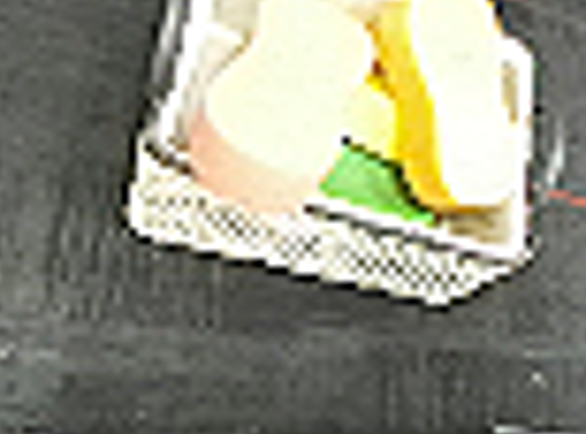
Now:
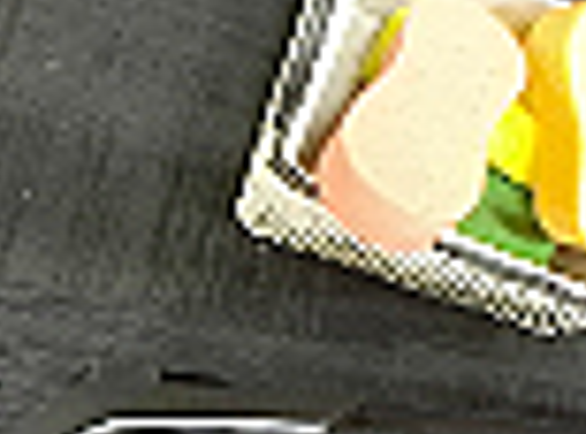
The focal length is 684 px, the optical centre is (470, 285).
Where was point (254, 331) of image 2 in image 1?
[157, 328]
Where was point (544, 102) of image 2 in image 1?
[399, 83]
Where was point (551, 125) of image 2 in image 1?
[408, 101]
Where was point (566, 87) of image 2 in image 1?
[412, 63]
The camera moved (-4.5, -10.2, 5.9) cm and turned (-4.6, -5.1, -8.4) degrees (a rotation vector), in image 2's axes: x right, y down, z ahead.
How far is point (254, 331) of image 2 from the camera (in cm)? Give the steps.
Same point in image 1: (157, 328)
Lens distortion: small
Corrected for the turn = (157, 328) rotated by (4.6, 5.1, 8.4) degrees = (229, 232)
Disparity in y = 232 − 331 = -99 px
Pixels from centre = 232 − 285 = -53 px
Depth = (focal length × move down − pixels from centre × move ahead) / disparity = (684 × (-10.2) − (-53) × 5.9) / (-99) = (-6976.8 − (-312.7)) / (-99) = -6664.1 / (-99) = 67.3 cm
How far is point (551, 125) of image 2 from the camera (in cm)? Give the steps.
Same point in image 1: (408, 101)
Lens distortion: small
Corrected for the turn = (408, 101) rotated by (4.6, 5.1, 8.4) degrees = (500, 39)
Disparity in y = 39 − 125 = -86 px
Pixels from centre = 39 − 285 = -246 px
Depth = (focal length × move down − pixels from centre × move ahead) / disparity = (684 × (-10.2) − (-246) × 5.9) / (-86) = (-6976.8 − (-1451.4)) / (-86) = -5525.4 / (-86) = 64.2 cm
